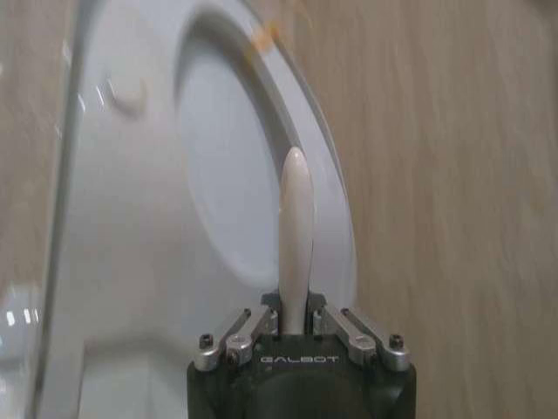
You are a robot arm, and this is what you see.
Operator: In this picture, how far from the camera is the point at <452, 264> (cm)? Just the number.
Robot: 58.7
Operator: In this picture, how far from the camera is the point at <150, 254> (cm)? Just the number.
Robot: 23.9
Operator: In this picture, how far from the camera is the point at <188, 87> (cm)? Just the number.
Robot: 38.2
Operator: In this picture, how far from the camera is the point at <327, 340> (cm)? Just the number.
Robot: 13.8
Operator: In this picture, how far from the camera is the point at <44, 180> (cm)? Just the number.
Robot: 45.0
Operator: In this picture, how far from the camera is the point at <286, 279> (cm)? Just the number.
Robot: 17.3
